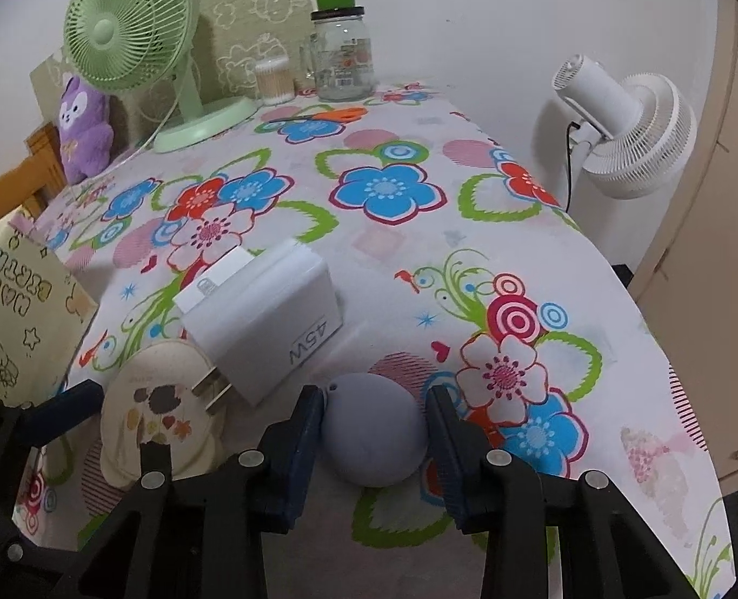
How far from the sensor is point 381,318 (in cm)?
15.7

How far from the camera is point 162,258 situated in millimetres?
208

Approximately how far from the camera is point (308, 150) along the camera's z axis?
0.959 feet

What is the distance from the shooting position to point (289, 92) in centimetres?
44.1

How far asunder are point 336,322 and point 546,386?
0.319 feet

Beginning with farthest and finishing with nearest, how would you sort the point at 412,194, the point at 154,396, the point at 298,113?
the point at 298,113 > the point at 412,194 > the point at 154,396

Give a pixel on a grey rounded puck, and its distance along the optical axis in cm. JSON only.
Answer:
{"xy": [373, 438], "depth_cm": 10.5}

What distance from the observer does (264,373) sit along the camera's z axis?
12.4 centimetres

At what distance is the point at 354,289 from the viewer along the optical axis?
0.170 m

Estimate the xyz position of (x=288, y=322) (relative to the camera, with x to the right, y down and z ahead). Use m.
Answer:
(-0.030, 0.009, 0.121)

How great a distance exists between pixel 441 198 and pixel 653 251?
1.139 meters

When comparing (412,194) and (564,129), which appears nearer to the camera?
(412,194)

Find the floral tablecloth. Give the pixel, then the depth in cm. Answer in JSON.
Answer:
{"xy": [386, 244], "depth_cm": 19.1}

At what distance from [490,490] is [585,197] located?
3.146 feet

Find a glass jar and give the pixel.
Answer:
(344, 55)

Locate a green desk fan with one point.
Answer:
(133, 33)

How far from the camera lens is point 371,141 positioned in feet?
0.967

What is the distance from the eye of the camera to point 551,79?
0.504m

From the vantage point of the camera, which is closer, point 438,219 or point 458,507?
point 458,507

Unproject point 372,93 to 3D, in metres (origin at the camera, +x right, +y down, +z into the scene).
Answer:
(0.004, -0.299, 0.415)

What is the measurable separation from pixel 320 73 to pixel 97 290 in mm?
382
